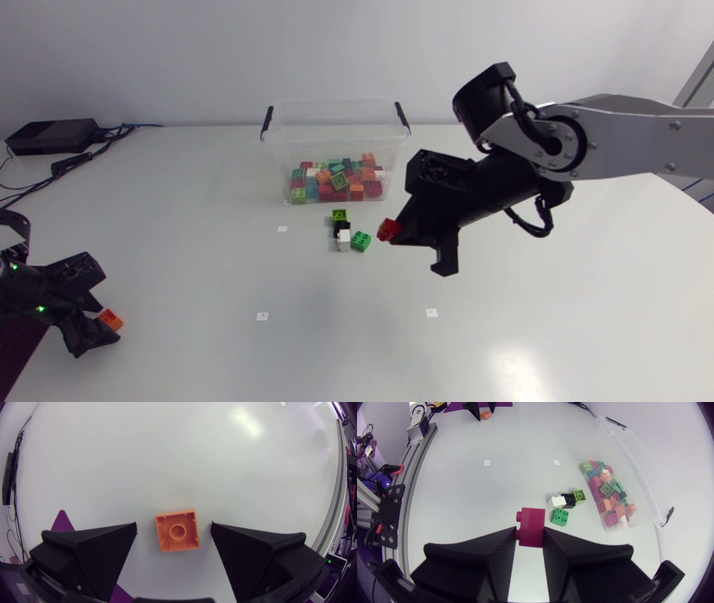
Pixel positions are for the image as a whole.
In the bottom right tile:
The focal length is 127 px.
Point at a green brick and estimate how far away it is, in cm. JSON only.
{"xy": [560, 517], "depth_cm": 26.3}
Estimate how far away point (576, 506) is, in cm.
31.1
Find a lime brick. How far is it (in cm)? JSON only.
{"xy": [578, 496], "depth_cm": 31.0}
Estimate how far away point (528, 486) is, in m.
0.308
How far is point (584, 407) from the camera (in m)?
0.707
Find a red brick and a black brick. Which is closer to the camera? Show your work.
Red brick: pixel (531, 526), depth ≈ 10.2 cm
Black brick: pixel (568, 500), depth ≈ 29.1 cm
Compare the depths: 10.2 < 29.1
Answer: red brick
